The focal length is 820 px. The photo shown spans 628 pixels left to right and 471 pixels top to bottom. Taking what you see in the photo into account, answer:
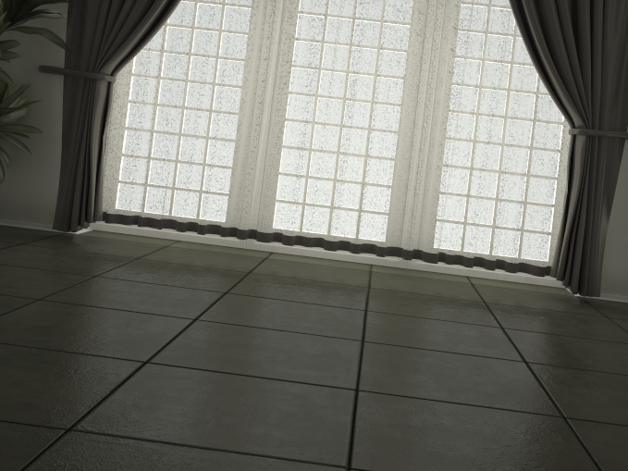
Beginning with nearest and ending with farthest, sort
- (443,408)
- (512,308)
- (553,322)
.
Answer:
1. (443,408)
2. (553,322)
3. (512,308)

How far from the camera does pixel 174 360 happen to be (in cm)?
250

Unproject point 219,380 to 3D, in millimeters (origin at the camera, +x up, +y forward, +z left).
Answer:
(-397, 2348, 260)

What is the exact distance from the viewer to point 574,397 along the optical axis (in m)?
2.58

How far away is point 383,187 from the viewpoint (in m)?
4.76

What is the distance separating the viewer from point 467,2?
455cm

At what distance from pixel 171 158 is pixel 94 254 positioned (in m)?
0.80

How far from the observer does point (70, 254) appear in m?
4.17

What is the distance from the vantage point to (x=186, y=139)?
4838 mm

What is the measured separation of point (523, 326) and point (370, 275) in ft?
3.86

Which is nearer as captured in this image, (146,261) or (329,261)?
(146,261)

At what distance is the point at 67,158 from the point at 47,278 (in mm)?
1392

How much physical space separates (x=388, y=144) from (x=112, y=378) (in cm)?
281

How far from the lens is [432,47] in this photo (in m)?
4.58

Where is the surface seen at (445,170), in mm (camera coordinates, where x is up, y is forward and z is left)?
(368, 4632, -750)

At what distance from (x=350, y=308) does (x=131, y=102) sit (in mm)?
2034

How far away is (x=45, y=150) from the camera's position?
4931 millimetres

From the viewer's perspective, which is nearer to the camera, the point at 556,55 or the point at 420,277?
the point at 556,55

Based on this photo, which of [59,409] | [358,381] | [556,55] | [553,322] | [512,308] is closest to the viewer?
[59,409]

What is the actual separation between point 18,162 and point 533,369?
11.1 feet

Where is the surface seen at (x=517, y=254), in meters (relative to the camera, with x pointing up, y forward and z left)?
(-0.10, 4.65, -1.16)

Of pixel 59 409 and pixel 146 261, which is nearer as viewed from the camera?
pixel 59 409

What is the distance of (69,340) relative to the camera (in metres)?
2.60
